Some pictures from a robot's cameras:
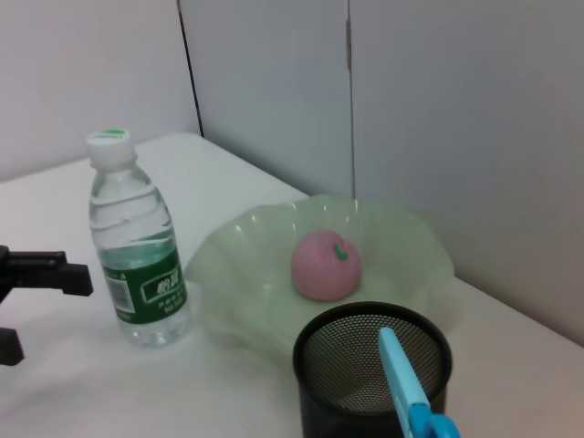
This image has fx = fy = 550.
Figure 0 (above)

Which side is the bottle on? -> left
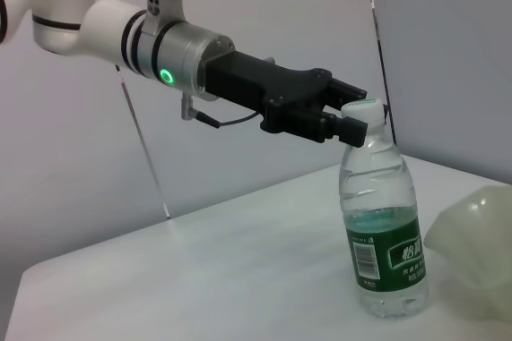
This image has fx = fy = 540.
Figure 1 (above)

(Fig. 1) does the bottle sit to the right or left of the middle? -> right
